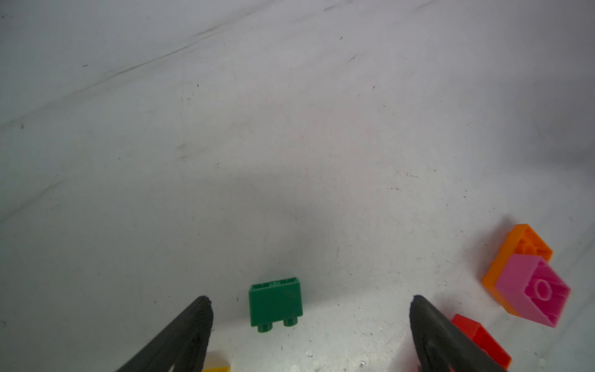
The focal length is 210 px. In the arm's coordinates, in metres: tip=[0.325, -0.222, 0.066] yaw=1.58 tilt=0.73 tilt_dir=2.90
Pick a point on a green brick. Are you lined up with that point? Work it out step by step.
Green brick: pixel (275, 297)
Going straight down, the gripper lands at: (295, 287)
Gap right in the image ≈ -0.012 m
Gap up in the image ≈ -0.005 m
Image right, in the arm's axes = (cos(yaw), sin(yaw)) = (cos(1.58), sin(1.58)) = (-0.009, 1.000)
Image up, in the arm's axes = (-sin(yaw), cos(yaw)) = (-1.000, -0.009)
Move = gap right × image right + gap up × image up = -0.012 × (-0.009, 1.000) + (-0.005) × (-1.000, -0.009) = (0.005, -0.012) m
New position = tip + move = (0.325, -0.222) + (0.005, -0.012) = (0.330, -0.234) m
Distance to move = √(0.005² + (-0.012)²) = 0.013 m
Lined up (within 0.02 m)? 0.013 < 0.02, so yes
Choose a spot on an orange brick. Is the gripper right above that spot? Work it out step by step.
Orange brick: pixel (523, 242)
Going straight down, the gripper lands at: (295, 287)
Gap right in the image ≈ 0.196 m
Gap up in the image ≈ 0.025 m
Image right, in the arm's axes = (cos(yaw), sin(yaw)) = (cos(1.58), sin(1.58)) = (-0.009, 1.000)
Image up, in the arm's axes = (-sin(yaw), cos(yaw)) = (-1.000, -0.009)
Move = gap right × image right + gap up × image up = 0.196 × (-0.009, 1.000) + 0.025 × (-1.000, -0.009) = (-0.027, 0.196) m
New position = tip + move = (0.325, -0.222) + (-0.027, 0.196) = (0.298, -0.026) m
Distance to move = √((-0.027)² + 0.196²) = 0.198 m
Lined up (within 0.02 m)? 0.198 ≥ 0.02, so no
